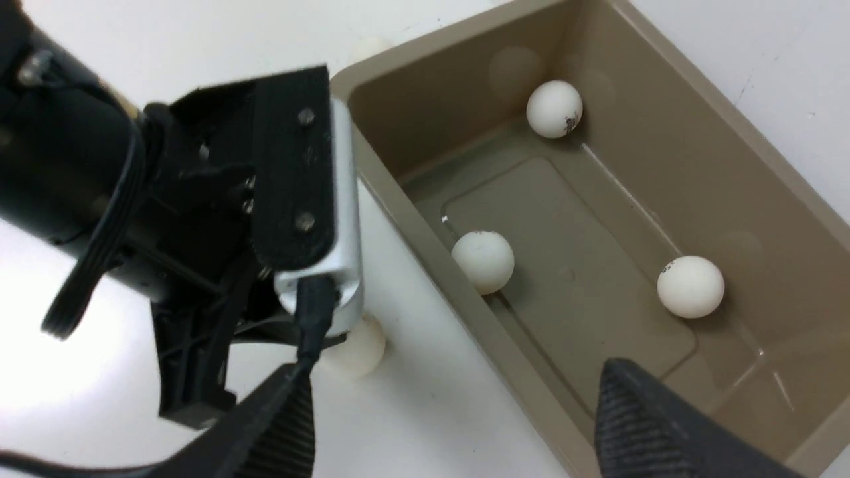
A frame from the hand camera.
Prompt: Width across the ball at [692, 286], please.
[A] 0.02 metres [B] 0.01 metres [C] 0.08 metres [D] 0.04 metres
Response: [D]

